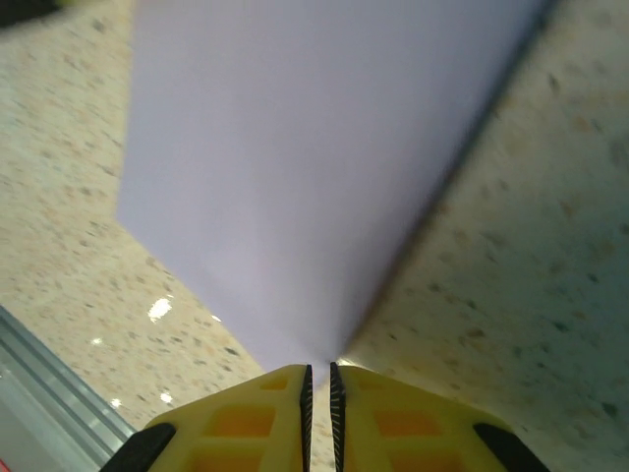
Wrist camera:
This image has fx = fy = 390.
Does point (411, 60) lie beyond 0.1m of the camera?
A. No
B. Yes
Answer: A
Does the paper at (305, 167) lie beyond 0.04m of the camera?
A. No
B. Yes
Answer: B
Does point (464, 382) lie beyond 0.2m of the camera?
A. Yes
B. No
Answer: B
Does point (507, 127) lie beyond 0.04m of the camera?
A. No
B. Yes
Answer: B
